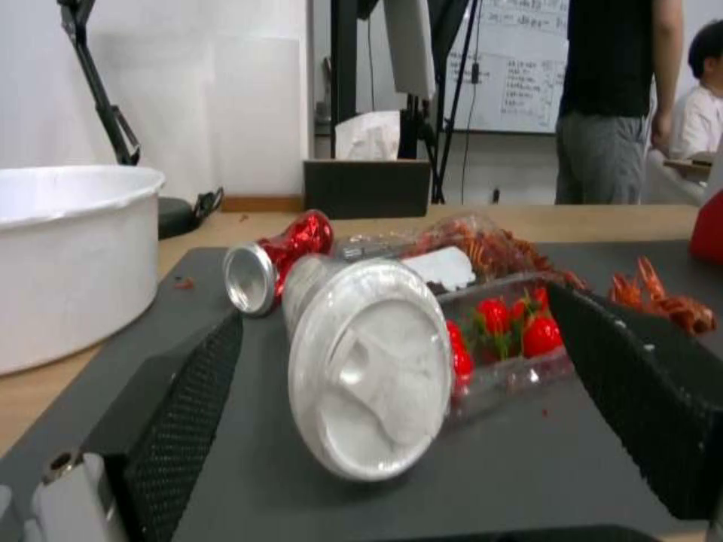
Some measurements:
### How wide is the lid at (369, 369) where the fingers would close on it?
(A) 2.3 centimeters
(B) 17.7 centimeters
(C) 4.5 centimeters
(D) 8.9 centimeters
D

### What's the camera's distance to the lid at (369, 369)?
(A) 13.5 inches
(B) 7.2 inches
B

